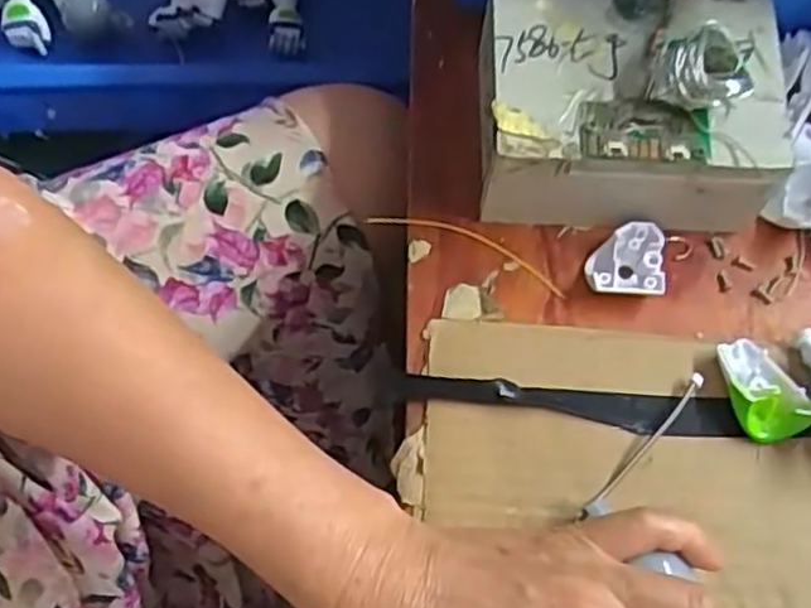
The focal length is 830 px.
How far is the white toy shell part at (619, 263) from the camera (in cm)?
36.4
